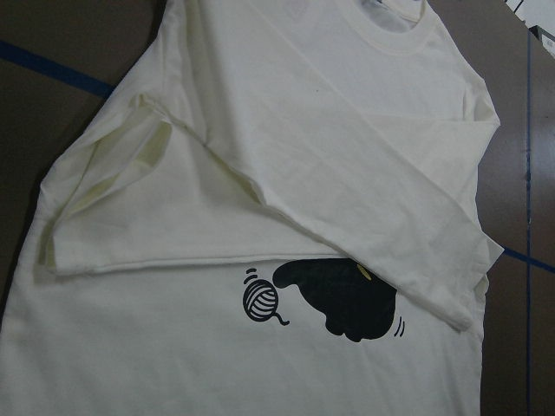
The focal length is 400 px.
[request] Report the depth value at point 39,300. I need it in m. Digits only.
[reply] 0.219
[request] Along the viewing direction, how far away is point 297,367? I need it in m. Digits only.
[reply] 0.319
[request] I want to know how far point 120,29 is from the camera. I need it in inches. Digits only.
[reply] 10.2
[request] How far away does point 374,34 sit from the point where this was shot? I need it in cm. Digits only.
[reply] 42.2
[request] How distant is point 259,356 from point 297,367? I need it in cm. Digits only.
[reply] 3.9
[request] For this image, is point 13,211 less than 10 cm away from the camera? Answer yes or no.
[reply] no
